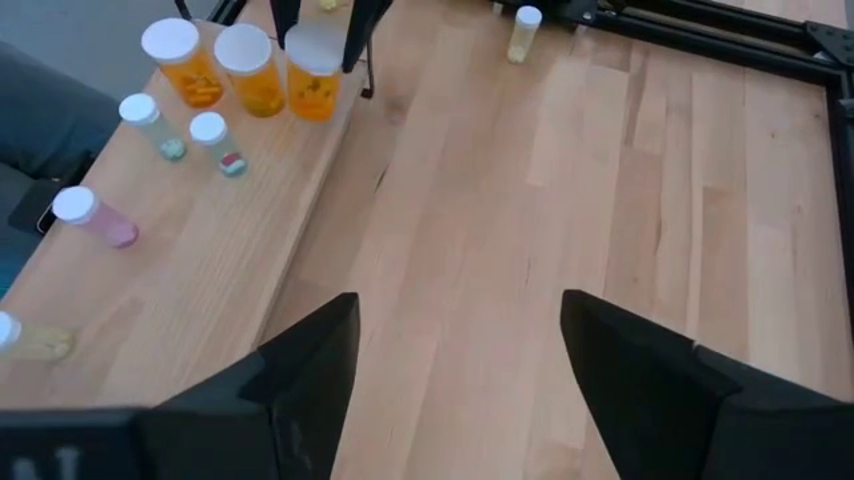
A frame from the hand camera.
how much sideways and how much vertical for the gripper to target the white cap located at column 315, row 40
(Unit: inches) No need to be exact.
4 inches to the left and 3 inches up.
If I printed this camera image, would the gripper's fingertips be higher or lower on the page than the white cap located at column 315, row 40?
In the camera image, the gripper's fingertips appear lower than the white cap located at column 315, row 40.
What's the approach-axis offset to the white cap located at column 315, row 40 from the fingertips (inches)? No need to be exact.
About 10 inches along the axis.
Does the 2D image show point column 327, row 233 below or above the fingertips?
Point column 327, row 233 appears above the fingertips in the 2D image.
